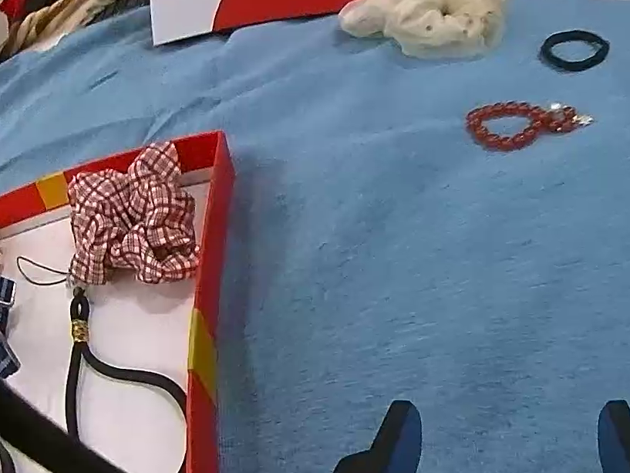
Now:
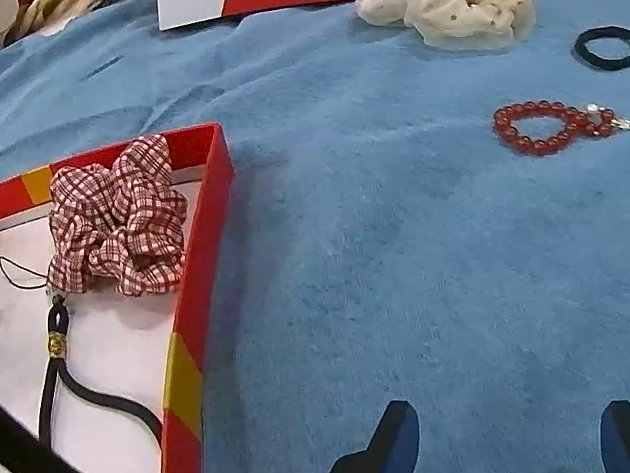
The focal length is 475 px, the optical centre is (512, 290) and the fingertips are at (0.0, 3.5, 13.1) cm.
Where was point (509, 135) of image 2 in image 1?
[480, 134]
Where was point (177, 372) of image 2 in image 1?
[199, 344]
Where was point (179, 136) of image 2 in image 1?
[186, 142]
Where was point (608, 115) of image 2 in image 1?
[569, 112]
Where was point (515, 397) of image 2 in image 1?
[497, 378]
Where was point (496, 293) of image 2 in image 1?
[476, 278]
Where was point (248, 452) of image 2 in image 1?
[259, 419]
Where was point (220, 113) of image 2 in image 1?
[219, 121]
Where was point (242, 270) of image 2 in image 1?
[248, 260]
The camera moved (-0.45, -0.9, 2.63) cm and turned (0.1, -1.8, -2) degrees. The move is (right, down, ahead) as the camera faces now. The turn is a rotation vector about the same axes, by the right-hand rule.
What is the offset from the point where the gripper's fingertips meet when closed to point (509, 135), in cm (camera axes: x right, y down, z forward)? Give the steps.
In image 1: (480, 134)
Lens distortion: small
With the camera's turn undone = (480, 134) rotated by (-0.1, 1.8, 2) degrees = (500, 134)
Shift in x = 500 - 509 = -9 px, too small to triangulate
Depth by eye ≈ 22.5 cm
Right of the camera ≈ -0.1 cm
Down from the camera ≈ -7.7 cm
Offset = (right, down, depth) - fingertips = (-0.1, -7.7, 22.5) - (0.0, 3.5, 13.1) = (-0.1, -11.2, 9.4) cm
Would the fingertips close on that exact spot? no
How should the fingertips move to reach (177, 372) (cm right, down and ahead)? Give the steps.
In image 1: (199, 344)
Lens distortion: too large to triangulate
Depth by eye ≈ 11.4 cm
Right of the camera ≈ -10.0 cm
Down from the camera ≈ 2.4 cm
Offset = (right, down, depth) - fingertips = (-10.0, 2.4, 11.4) - (0.0, 3.5, 13.1) = (-10.0, -1.1, -1.7) cm
Would the fingertips close on that exact spot? no
